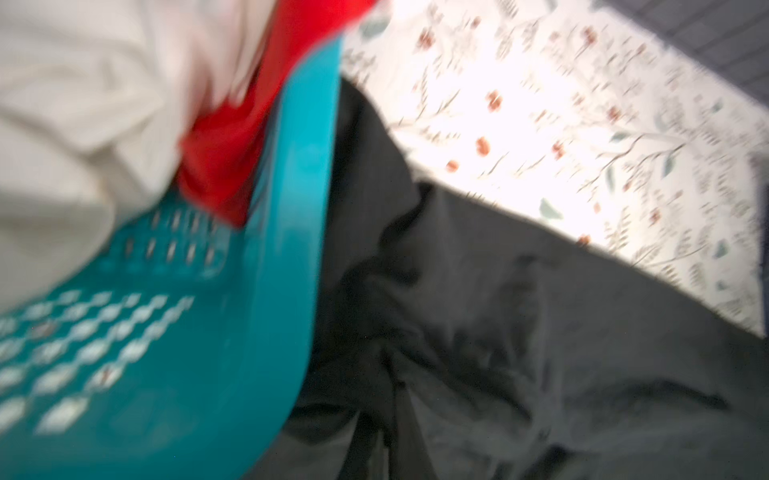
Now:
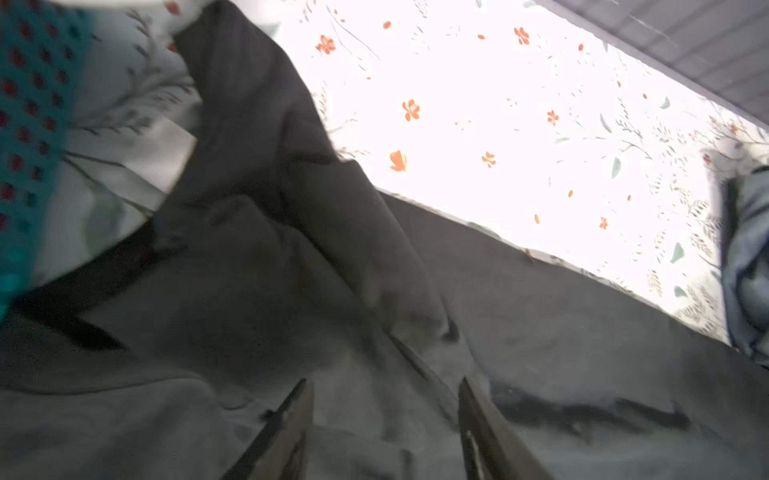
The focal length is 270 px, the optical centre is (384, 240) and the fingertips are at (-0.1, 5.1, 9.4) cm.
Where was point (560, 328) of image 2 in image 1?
[614, 313]
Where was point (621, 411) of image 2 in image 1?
[673, 394]
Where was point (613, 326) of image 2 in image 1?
[661, 314]
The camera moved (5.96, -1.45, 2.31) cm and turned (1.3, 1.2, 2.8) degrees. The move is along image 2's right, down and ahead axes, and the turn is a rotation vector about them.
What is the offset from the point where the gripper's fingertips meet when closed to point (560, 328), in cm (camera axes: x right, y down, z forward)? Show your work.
Same point in image 1: (614, 313)
Lens distortion: small
Without the rotation = (614, 313) rotated by (-1.3, -1.2, -2.8) degrees = (609, 307)
Disparity in x = 609 - 560 = 49 px
Pixels from centre = 609 - 384 = 225 px
Depth = (focal length · move right - pixels from centre · move ahead) / disparity = (270 · 5.96 - 225 · 2.31) / 49 = (1609.2 - 519.75) / 49 = 1089.45 / 49 = 22.2 cm
Right of the camera ≈ 14.5 cm
Down from the camera ≈ 6.8 cm
Offset = (right, down, depth) - fingertips = (14.5, 6.8, 22.2) - (-0.1, 5.1, 9.4) = (14.6, 1.7, 12.8) cm
Would closing now pinch that exact spot? no
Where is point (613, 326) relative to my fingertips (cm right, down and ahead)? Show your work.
Same point in image 1: (661, 314)
Lens distortion: small
Without the rotation = (661, 314) rotated by (-1.3, -1.2, -2.8) degrees = (655, 306)
Disparity in x = 655 - 613 = 42 px
Pixels from centre = 655 - 384 = 271 px
Depth = (focal length · move right - pixels from centre · move ahead) / disparity = (270 · 5.96 - 271 · 2.31) / 42 = (1609.2 - 626.01) / 42 = 983.19 / 42 = 23.4 cm
Right of the camera ≈ 19.9 cm
Down from the camera ≈ 7.0 cm
Offset = (right, down, depth) - fingertips = (19.9, 7.0, 23.4) - (-0.1, 5.1, 9.4) = (20.0, 1.9, 14.0) cm
Would closing now pinch that exact spot? no
